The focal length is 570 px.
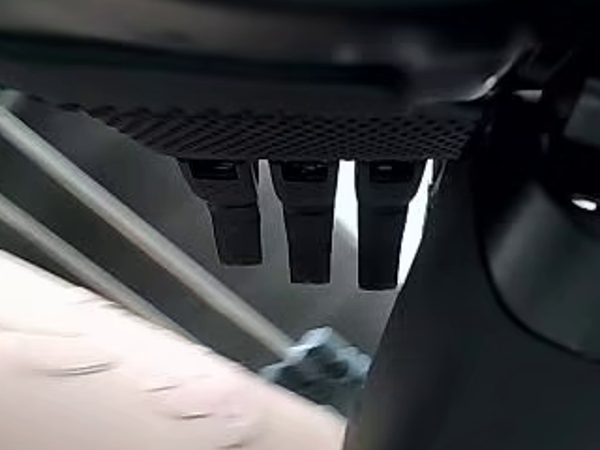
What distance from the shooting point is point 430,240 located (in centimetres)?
7.1

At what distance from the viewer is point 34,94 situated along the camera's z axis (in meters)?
0.070

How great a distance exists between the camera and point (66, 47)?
60mm

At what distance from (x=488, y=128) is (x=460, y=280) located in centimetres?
1.8

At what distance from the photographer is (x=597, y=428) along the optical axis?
0.068m

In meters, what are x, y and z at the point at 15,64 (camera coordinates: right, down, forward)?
(-0.029, -0.016, 0.064)

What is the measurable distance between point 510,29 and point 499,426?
0.164 ft

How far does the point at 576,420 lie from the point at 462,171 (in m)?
0.035

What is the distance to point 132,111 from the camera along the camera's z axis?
2.92 inches

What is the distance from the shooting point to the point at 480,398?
71 mm

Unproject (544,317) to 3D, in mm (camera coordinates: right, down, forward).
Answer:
(28, 11, 62)

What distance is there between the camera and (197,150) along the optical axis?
0.292 ft

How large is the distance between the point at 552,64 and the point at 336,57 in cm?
2.1

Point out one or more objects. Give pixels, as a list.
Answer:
- cup [49,441]

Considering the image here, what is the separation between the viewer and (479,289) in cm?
6.5
